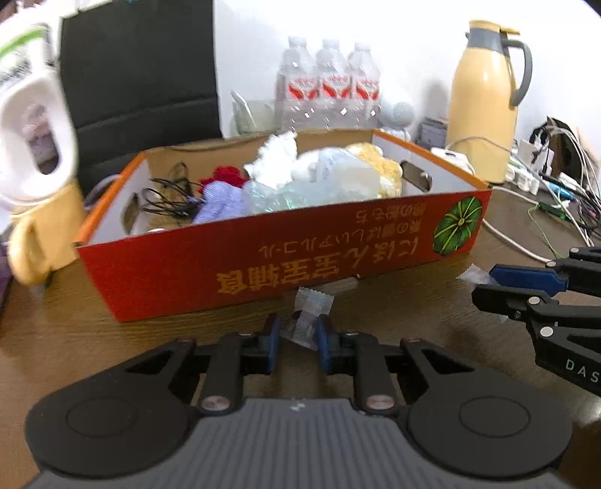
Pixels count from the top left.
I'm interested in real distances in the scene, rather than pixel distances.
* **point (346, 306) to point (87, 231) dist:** 0.18m
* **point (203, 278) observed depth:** 0.17m
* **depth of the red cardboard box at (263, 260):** 0.17m
